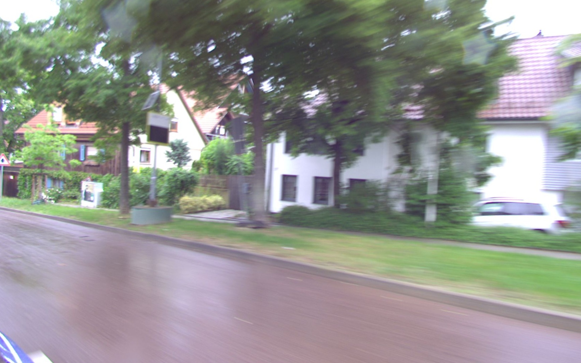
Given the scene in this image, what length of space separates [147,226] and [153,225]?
0.29m

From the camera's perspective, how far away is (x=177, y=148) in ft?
84.6

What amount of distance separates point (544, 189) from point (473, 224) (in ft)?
17.1

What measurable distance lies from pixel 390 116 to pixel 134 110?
898cm

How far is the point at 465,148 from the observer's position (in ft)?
39.3

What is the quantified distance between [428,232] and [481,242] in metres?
1.49

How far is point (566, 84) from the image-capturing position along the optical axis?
14677 mm

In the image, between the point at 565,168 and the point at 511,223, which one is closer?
the point at 511,223

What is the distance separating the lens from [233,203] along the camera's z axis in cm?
2105

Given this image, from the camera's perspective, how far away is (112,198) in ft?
73.9

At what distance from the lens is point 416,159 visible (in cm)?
1331

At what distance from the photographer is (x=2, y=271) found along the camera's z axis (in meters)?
22.5

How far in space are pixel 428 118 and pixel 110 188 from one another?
1921 cm

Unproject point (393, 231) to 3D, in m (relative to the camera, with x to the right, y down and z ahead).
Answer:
(3.27, 1.55, 11.26)

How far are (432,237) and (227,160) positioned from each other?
14399 mm

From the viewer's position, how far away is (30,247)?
318 inches

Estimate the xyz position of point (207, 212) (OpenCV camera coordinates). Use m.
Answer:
(-4.51, 1.64, 19.52)

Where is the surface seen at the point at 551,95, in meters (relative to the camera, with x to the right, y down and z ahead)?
(10.81, -3.45, 14.53)

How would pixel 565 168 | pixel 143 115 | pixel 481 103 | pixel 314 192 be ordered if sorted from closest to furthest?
1. pixel 481 103
2. pixel 143 115
3. pixel 565 168
4. pixel 314 192

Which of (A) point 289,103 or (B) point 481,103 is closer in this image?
(B) point 481,103

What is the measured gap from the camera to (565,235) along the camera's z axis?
8.87 metres

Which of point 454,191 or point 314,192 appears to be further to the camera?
point 314,192

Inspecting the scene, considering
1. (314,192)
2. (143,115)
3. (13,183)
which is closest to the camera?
(143,115)
